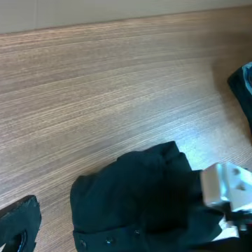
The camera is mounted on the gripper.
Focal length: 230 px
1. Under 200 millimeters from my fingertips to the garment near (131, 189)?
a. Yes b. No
b. No
